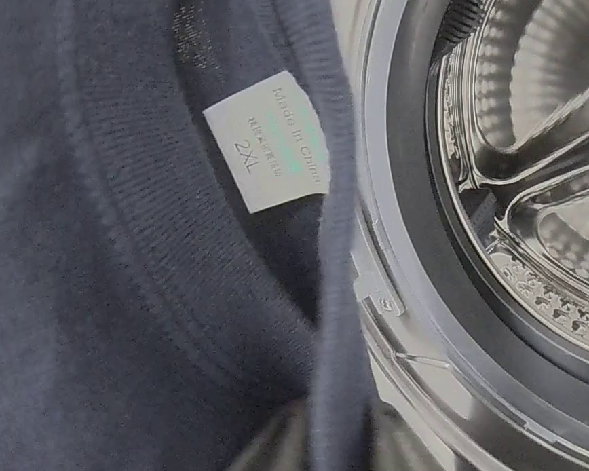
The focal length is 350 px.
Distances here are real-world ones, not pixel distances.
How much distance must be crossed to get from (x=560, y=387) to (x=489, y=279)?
0.090 meters

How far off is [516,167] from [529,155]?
0.026 m

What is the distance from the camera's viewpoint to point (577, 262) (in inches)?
14.34

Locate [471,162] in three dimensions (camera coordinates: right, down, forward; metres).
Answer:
(0.245, -0.100, 0.445)

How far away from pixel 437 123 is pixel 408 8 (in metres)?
0.100

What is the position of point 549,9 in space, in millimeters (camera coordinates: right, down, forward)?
(289, -259, 293)

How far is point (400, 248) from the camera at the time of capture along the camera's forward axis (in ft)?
0.703

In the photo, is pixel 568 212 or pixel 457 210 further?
pixel 568 212

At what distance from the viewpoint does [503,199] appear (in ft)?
1.390

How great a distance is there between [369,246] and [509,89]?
0.319 meters

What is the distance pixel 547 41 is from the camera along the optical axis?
1.015 feet

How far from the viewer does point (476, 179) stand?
1.461 ft

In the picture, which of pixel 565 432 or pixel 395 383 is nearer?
pixel 565 432

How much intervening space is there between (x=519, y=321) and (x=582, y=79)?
0.940 feet

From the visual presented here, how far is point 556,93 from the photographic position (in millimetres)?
319

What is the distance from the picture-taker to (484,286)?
22.9 cm

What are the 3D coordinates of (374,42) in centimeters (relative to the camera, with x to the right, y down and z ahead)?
(4.1, -10.3, 16.9)

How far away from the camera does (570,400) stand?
0.536ft

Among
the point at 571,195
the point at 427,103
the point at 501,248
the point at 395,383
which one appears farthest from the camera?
the point at 501,248

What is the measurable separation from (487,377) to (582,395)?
6.4 cm

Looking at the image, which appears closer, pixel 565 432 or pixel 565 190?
pixel 565 432

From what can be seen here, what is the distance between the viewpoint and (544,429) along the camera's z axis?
0.163 metres

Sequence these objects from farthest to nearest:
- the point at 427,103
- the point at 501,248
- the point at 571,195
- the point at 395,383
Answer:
the point at 501,248 > the point at 571,195 > the point at 395,383 > the point at 427,103
